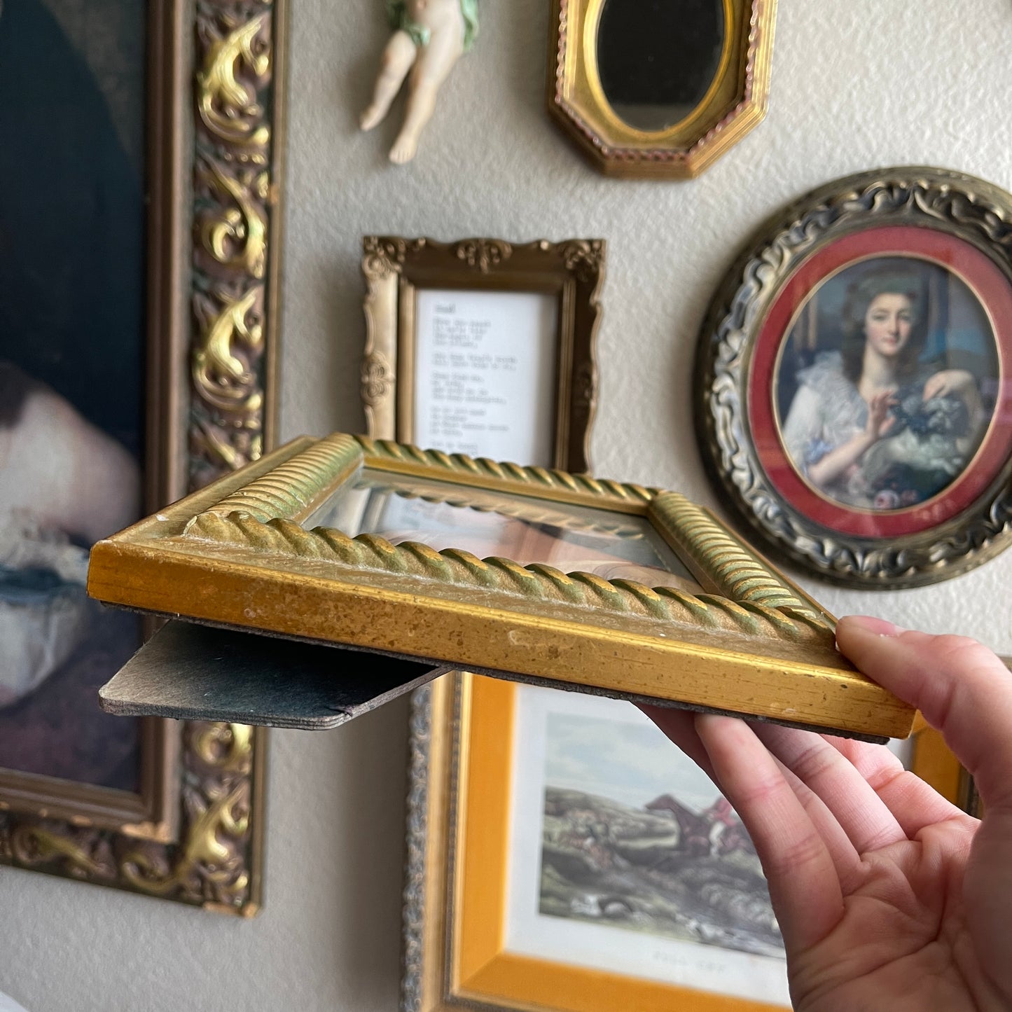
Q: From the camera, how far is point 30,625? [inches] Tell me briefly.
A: Point 30,625 sits 31.3 in from the camera.
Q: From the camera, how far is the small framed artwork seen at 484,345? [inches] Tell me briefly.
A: The small framed artwork seen at 484,345 sits 27.0 in from the camera.
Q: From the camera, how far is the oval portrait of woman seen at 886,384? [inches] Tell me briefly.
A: The oval portrait of woman seen at 886,384 sits 25.4 in from the camera.
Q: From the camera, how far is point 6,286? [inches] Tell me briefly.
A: Point 6,286 sits 29.8 in from the camera.
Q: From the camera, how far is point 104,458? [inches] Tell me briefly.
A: Point 104,458 sits 30.0 in from the camera.
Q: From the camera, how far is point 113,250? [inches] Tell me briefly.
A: Point 113,250 sits 28.9 in from the camera.
